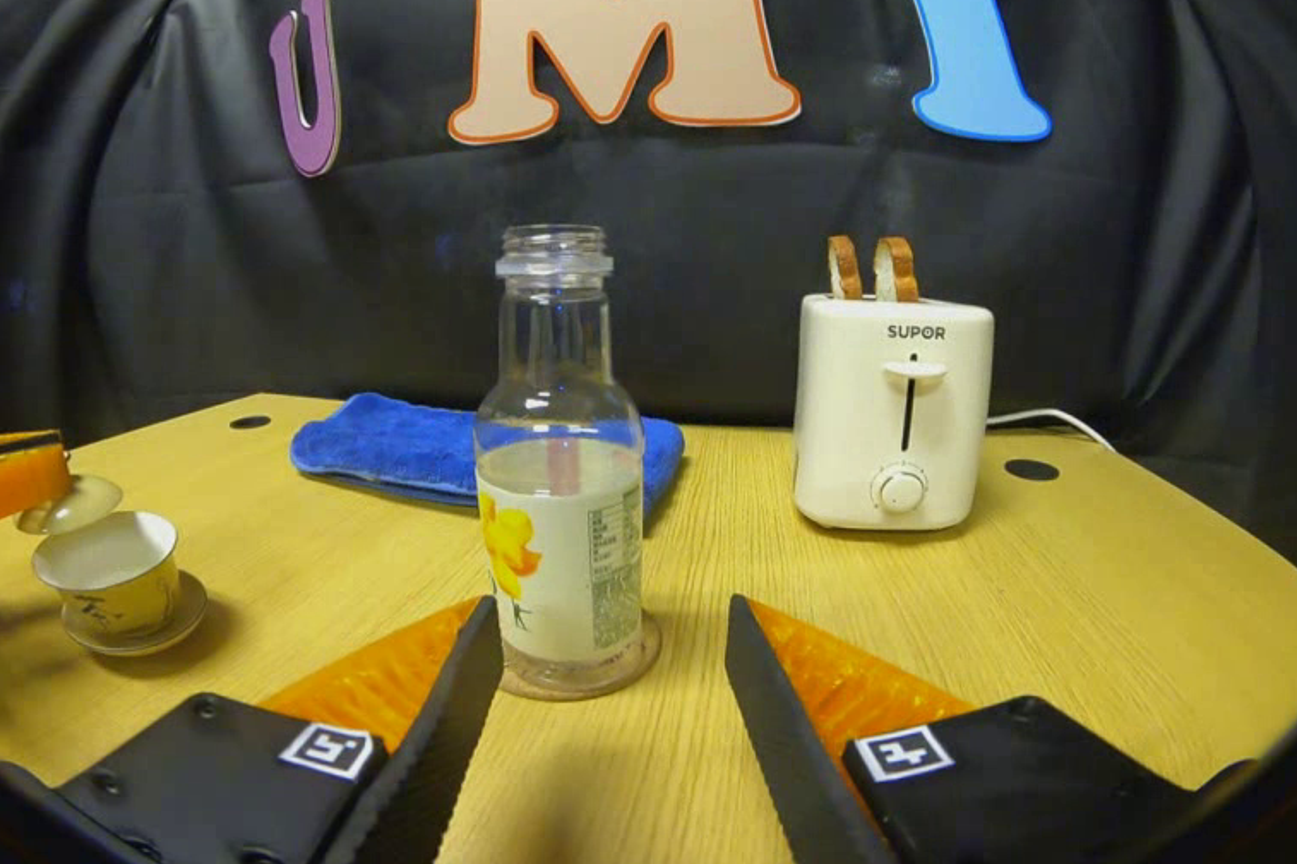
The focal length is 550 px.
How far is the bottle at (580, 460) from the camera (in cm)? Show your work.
True span ≈ 5.4 cm
Opposite edges: (476, 466), (642, 458)
Span in pixels = √((642 - 476)² + (466 - 458)²) = 166 px
Distance from the camera = focal length × true span / span in pixels = 550 × 5.4 / 166 = 17.9 cm
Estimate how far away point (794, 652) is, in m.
0.113
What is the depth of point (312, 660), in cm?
18.7
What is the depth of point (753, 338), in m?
0.542
